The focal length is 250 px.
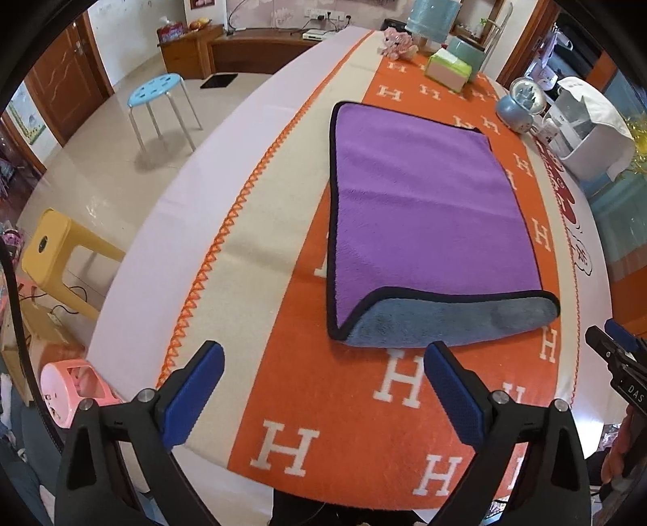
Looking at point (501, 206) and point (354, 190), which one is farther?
point (501, 206)

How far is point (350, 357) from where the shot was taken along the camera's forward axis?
0.193 metres

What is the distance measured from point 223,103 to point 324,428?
1.941 meters

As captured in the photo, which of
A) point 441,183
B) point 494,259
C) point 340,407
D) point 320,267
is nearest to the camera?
point 340,407

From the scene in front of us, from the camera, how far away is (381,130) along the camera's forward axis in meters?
0.287

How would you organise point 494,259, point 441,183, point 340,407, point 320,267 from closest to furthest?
point 340,407
point 320,267
point 494,259
point 441,183

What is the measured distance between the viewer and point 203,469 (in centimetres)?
14.4

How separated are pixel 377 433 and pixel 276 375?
9.8 cm

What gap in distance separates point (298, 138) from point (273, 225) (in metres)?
0.129

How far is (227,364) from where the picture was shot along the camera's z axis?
0.591 feet

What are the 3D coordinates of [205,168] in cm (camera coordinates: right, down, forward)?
(-13.4, -12.2, 24.5)

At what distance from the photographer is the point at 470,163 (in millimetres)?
292

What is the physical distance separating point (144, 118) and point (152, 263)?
2.064 m

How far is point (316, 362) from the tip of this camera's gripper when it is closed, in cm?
6.8

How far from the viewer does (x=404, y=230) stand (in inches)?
9.28

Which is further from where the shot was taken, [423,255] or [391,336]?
[423,255]

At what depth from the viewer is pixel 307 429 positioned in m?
0.169

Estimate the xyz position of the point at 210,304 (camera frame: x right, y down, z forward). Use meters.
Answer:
(-0.094, 0.026, 0.196)

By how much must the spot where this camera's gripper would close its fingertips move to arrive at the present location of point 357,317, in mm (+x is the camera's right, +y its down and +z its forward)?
(25, -4, 42)

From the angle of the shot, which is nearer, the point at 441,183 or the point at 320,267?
the point at 320,267

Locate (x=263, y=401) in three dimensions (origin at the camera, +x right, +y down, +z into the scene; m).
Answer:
(-0.045, 0.099, 0.174)

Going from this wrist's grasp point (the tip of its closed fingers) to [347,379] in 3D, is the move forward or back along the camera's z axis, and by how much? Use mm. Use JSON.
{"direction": "forward", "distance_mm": 56}

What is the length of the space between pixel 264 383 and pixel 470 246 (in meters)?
0.248

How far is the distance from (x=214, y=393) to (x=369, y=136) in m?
0.328

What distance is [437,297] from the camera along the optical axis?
204mm

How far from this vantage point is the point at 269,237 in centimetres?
22.2

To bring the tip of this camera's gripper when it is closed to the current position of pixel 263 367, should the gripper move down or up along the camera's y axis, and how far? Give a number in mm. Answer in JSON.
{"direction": "down", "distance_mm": 39}
